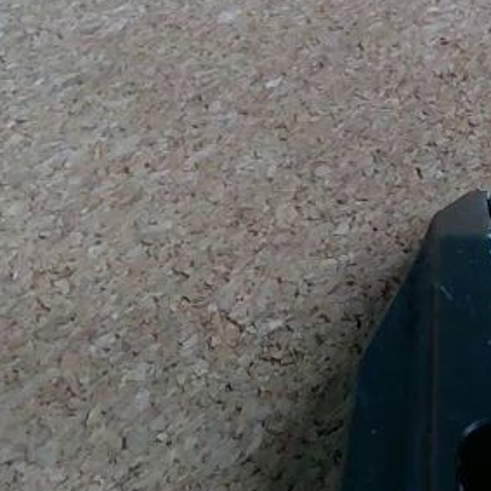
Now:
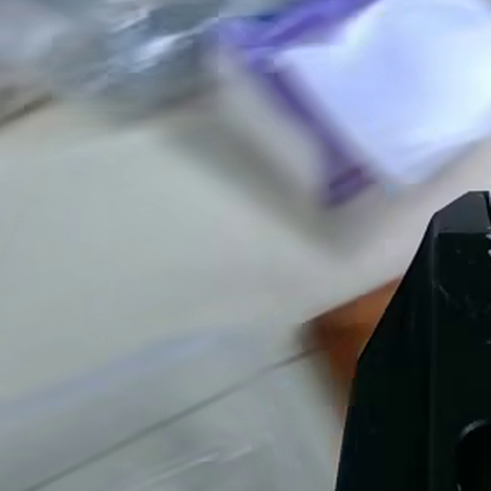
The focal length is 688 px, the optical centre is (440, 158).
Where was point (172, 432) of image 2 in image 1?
out of view
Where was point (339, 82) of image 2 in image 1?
out of view
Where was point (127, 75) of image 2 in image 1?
out of view
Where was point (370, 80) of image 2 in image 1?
out of view
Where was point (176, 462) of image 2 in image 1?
out of view
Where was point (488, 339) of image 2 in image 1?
on the gripper
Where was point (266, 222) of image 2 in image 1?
out of view
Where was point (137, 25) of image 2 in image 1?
out of view
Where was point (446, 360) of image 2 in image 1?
on the gripper
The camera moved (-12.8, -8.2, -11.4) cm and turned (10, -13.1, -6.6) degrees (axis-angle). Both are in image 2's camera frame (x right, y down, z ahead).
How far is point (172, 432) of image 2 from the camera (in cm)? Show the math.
Match in image 1: out of view, so can't triangulate
Depth by eye ≈ 25.3 cm
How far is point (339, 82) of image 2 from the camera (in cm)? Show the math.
Match in image 1: out of view, so can't triangulate
Depth by eye ≈ 32.4 cm
